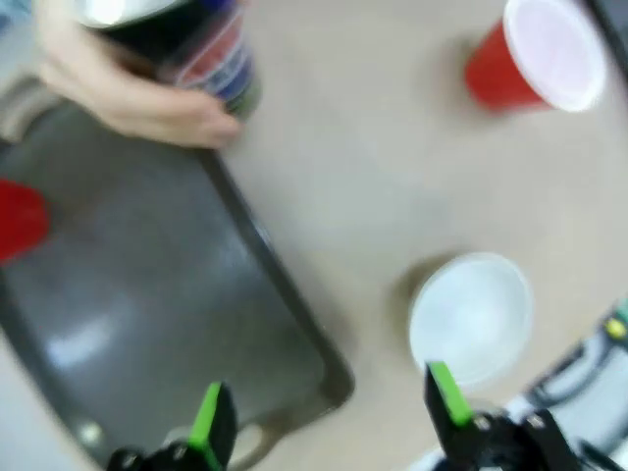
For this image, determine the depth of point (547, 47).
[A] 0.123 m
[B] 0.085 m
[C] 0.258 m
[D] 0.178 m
[D]
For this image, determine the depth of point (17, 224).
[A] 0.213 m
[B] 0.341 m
[A]
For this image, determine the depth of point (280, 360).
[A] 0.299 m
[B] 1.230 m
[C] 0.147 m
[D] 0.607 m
[A]
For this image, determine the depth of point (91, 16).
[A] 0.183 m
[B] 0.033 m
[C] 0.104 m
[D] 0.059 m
[C]
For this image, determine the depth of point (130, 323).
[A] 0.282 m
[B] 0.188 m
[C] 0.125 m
[A]
